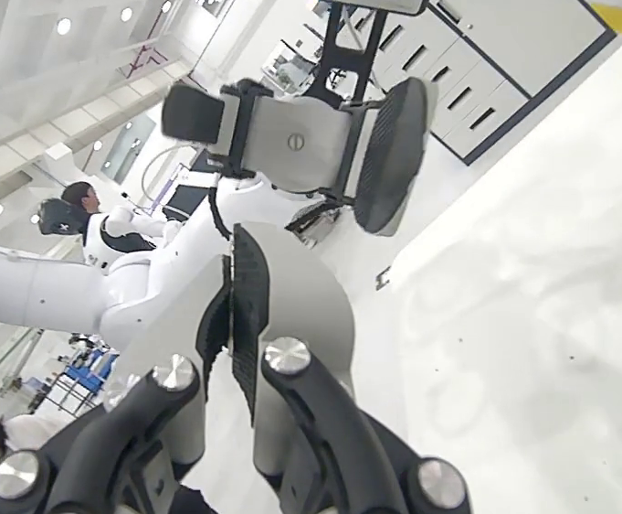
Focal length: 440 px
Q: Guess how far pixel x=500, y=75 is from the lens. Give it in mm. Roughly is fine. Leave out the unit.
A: 2118
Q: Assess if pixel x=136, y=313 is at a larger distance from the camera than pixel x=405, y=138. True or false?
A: true
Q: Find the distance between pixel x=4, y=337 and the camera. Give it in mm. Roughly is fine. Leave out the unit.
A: 4118
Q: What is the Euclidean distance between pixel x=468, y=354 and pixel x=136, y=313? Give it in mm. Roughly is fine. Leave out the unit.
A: 352
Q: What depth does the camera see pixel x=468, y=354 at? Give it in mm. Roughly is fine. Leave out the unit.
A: 382
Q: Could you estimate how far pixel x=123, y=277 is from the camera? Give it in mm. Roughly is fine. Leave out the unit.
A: 527
